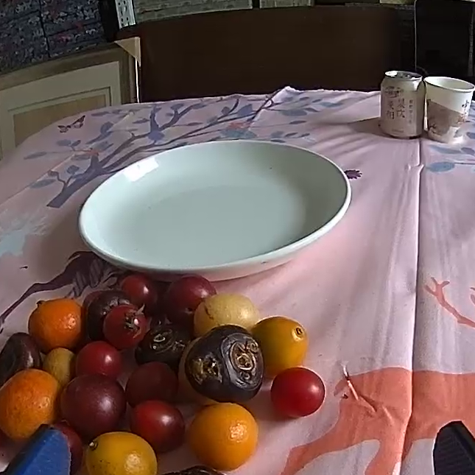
Is it the paper cup @ <448, 95> or the white plate @ <222, 208> that's closer to the camera?
A) the paper cup B) the white plate
B)
The can @ <403, 92> is how far from the camera?
A) 169.0 centimeters B) 31.5 centimeters C) 96.6 centimeters D) 55.2 centimeters
D)
Quick check: width of the dark passion fruit @ <222, 364>?
A) 2.4 centimeters B) 4.4 centimeters C) 8.2 centimeters
B)
